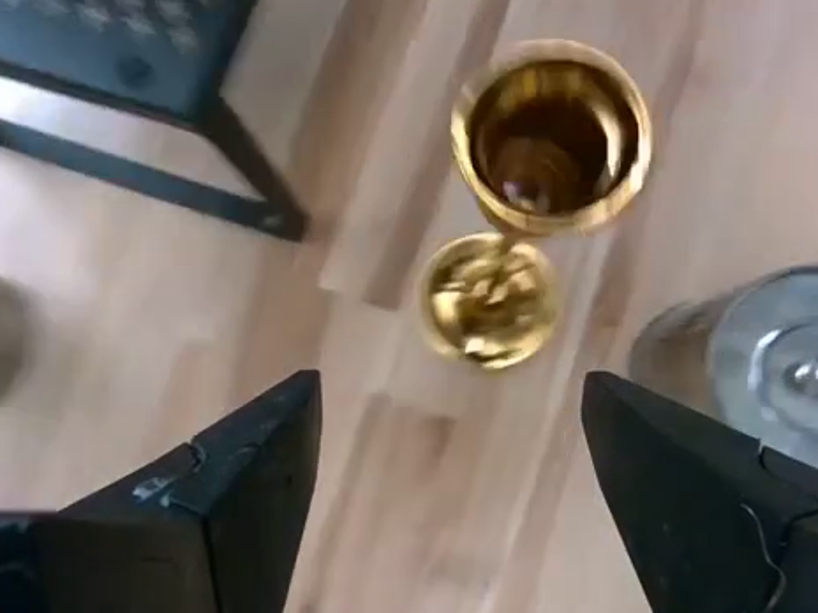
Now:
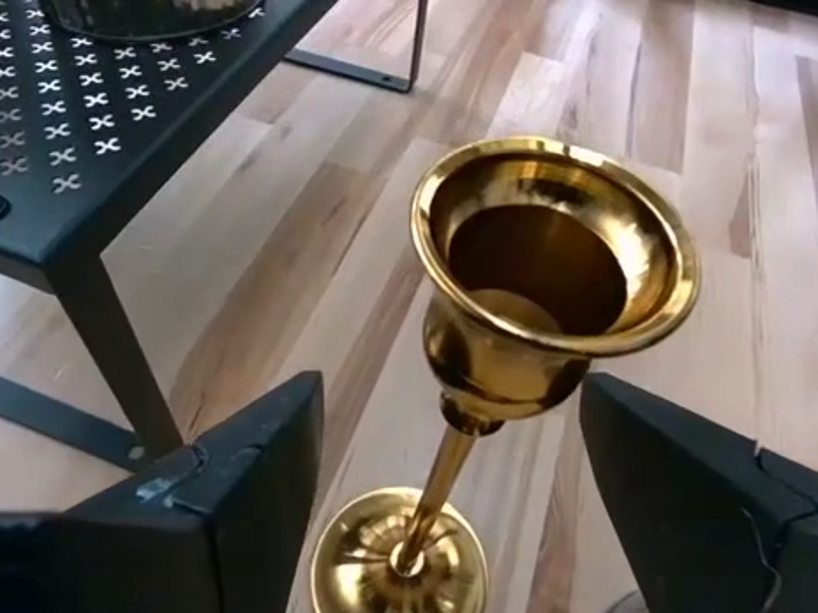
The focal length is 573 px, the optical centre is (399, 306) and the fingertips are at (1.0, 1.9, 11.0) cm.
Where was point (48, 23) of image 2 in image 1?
out of view
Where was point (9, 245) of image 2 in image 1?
[157, 103]
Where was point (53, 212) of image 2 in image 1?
[182, 67]
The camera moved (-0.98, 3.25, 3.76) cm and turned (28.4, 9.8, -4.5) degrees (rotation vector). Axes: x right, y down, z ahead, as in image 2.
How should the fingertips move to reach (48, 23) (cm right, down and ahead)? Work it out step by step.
Match in image 1: out of view, so can't triangulate
Depth ≈ 18.8 cm
Right of the camera ≈ -11.7 cm
Down from the camera ≈ -9.4 cm
From the fingertips = (right, down, depth) − fingertips = (-11.7, -9.4, 18.8) − (1.0, 1.9, 11.0) = (-12.7, -11.3, 7.8) cm
Between the fingers? no
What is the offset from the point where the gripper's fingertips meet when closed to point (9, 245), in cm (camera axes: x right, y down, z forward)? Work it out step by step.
Match in image 1: (157, 103)
Lens distortion: small
Without the rotation = (157, 103) rotated by (-28.4, -9.8, 4.5) degrees = (55, 369)
Shift in y = 369 − 245 = 124 px
Pixels from centre = 369 − 306 = 63 px
Depth = (focal length × move down − pixels from centre × move ahead) ÷ shift = (573 × 3.25 − 63 × 3.76) ÷ 124 = (1862.25 − 236.88) ÷ 124 = 1625.37 ÷ 124 = 13.1 cm
Right of the camera = (x − centre x) × depth ÷ focal length = (9 − 399) × 13.1 ÷ 573 = -8.9 cm
Down from the camera = (y − centre y) × depth ÷ focal length = (245 − 306) × 13.1 ÷ 573 = -1.4 cm
From the fingertips = (right, down, depth) − fingertips = (-8.9, -1.4, 13.1) − (1.0, 1.9, 11.0) = (-9.9, -3.3, 2.1) cm
Between the fingers? no
